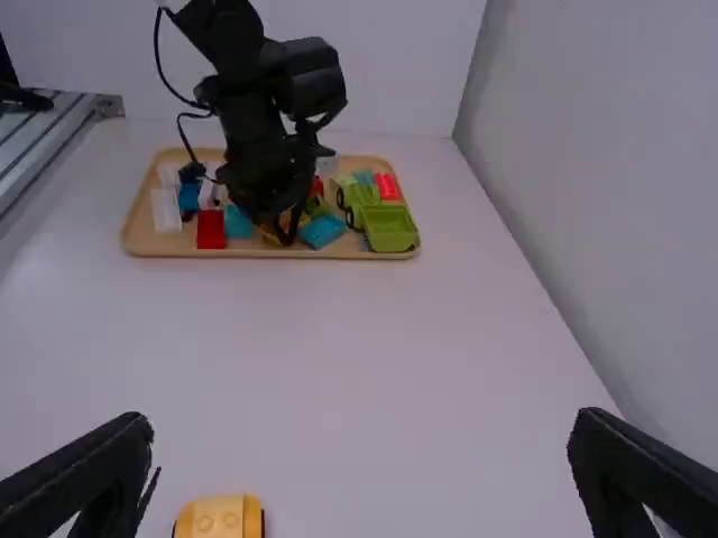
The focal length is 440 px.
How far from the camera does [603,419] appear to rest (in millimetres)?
83

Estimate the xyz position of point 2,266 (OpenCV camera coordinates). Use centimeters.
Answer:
(-39.3, -0.9, 47.8)

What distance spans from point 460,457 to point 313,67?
0.38 metres

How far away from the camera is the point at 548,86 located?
0.61m

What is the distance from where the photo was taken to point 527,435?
1.336 feet

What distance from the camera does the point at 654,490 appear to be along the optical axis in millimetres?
69

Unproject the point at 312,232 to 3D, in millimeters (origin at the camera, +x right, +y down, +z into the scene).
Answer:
(-61, -53, 561)

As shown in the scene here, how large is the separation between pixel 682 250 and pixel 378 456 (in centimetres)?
33.9

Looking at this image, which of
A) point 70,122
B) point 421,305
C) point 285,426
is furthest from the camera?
point 70,122

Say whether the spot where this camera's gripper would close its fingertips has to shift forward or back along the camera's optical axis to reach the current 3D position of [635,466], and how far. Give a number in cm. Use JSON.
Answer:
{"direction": "back", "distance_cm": 2.2}

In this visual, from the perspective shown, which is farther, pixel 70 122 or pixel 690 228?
pixel 70 122

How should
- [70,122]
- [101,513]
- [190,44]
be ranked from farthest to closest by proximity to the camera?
[190,44] > [70,122] > [101,513]

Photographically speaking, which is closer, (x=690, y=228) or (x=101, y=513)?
(x=101, y=513)

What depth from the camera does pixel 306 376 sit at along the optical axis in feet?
1.39

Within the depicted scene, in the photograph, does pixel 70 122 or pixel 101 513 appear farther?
pixel 70 122

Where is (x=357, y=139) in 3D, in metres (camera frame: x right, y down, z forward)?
(-0.006, -0.257, 0.838)

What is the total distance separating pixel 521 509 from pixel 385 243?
0.32 m

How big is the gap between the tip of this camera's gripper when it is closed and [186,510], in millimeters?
263

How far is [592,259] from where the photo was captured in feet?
1.72

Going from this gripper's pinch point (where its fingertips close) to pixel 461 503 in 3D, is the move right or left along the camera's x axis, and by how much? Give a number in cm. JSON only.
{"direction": "right", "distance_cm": 8.1}

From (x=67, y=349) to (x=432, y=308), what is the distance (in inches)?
14.83

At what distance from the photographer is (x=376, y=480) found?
35.7 centimetres

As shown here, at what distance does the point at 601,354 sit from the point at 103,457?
0.54m

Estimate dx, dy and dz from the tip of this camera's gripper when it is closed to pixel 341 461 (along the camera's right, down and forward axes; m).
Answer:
(-0.016, 0.121, 0.270)

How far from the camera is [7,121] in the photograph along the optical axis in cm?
64.7

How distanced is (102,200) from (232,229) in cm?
19.7

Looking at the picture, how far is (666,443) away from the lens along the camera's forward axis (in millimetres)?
416
